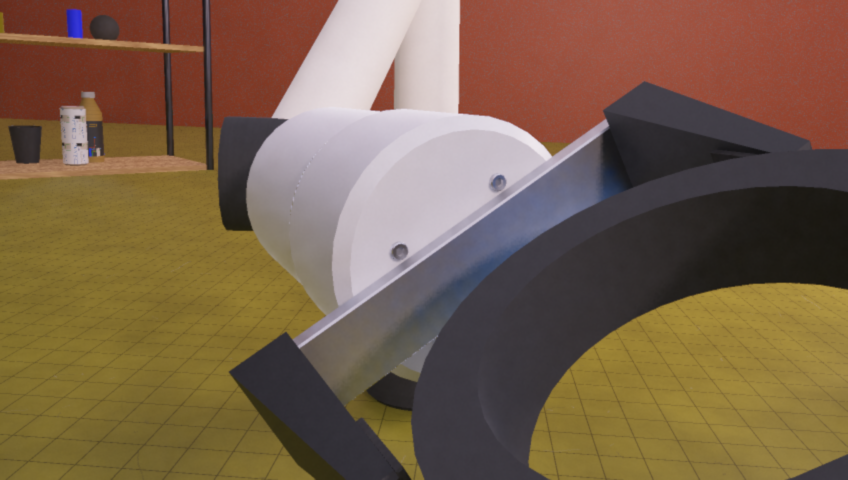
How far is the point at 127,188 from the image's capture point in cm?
144.0

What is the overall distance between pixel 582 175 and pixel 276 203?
0.349 ft

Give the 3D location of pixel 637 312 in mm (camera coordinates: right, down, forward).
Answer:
(49, 16, 164)

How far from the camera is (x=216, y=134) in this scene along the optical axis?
291.9 centimetres

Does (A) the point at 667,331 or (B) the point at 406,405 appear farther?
(A) the point at 667,331

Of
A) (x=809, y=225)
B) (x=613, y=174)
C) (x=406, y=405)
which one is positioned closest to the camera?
(x=809, y=225)

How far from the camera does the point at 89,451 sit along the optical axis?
1.418 feet

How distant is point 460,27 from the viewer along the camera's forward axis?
3155 mm

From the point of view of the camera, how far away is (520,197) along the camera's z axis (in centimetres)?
19.7

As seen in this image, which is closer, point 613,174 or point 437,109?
point 613,174

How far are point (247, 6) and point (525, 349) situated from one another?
131.15 inches

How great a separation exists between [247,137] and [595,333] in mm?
235

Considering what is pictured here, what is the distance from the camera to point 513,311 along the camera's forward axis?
14.9 cm

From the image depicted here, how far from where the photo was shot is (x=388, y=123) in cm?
20.8

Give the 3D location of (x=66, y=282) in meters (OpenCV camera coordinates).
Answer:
(-0.386, 0.046, 0.778)

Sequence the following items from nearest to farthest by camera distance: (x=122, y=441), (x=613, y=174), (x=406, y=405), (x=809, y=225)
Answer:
(x=809, y=225) < (x=613, y=174) < (x=122, y=441) < (x=406, y=405)

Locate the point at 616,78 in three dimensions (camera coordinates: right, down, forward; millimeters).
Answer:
(840, -705, 3150)

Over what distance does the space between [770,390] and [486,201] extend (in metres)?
0.46

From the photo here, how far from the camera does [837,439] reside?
485 mm

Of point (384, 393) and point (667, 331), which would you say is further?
point (667, 331)

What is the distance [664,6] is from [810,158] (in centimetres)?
323.5

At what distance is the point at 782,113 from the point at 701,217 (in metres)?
3.38

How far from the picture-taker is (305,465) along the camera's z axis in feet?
0.56
